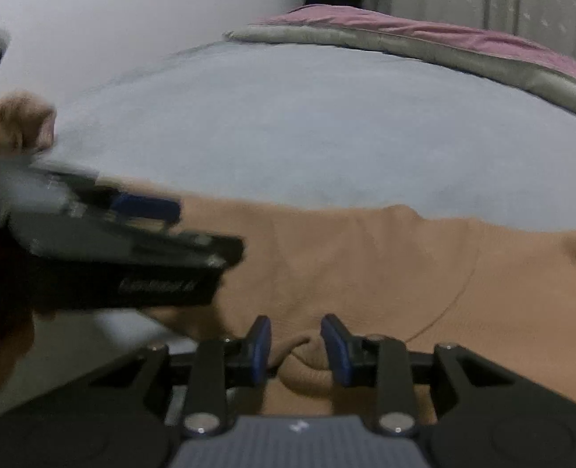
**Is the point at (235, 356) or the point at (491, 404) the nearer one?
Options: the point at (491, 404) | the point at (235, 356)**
the point at (491, 404)

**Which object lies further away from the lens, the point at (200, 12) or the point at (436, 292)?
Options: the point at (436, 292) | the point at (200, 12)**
the point at (200, 12)

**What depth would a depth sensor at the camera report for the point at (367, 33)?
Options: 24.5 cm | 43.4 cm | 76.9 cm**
76.9 cm

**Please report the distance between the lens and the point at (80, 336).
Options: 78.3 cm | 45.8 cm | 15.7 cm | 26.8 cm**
15.7 cm

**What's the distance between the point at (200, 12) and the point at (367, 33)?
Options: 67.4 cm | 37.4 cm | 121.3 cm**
121.3 cm

